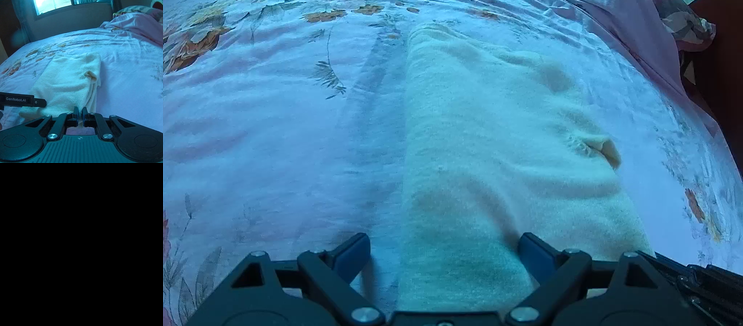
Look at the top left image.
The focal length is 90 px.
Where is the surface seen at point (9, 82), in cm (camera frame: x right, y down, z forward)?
(-36.4, -0.2, 37.4)

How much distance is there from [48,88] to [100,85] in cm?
13.0

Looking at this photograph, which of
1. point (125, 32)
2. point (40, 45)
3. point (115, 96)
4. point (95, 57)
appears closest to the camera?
point (115, 96)

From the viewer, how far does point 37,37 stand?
5.729ft

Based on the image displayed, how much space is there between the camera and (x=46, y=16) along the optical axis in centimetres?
149.6

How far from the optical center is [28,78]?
0.35m

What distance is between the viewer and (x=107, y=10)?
4.468 ft

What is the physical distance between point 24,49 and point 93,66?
1.06m

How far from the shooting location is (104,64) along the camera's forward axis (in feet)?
1.03

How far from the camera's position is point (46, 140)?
0.172ft

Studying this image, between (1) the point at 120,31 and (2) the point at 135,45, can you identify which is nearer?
(2) the point at 135,45

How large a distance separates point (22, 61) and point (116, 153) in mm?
715

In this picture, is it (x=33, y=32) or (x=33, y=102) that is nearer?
(x=33, y=102)

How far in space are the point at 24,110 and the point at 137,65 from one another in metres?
0.36

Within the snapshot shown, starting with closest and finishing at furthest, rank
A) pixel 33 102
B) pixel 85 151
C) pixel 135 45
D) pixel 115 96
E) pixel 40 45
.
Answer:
pixel 85 151 < pixel 33 102 < pixel 115 96 < pixel 135 45 < pixel 40 45

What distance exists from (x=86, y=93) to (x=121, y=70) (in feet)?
0.58

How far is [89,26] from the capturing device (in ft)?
5.18

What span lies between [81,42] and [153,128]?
0.59 metres

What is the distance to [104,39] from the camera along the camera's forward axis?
53.6 centimetres

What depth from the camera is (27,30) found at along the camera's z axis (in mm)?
1544

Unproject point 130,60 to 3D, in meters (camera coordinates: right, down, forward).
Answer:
(0.184, -0.080, 0.315)

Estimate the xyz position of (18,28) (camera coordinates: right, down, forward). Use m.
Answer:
(-1.450, -1.261, 1.561)

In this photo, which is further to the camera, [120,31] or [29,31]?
[29,31]
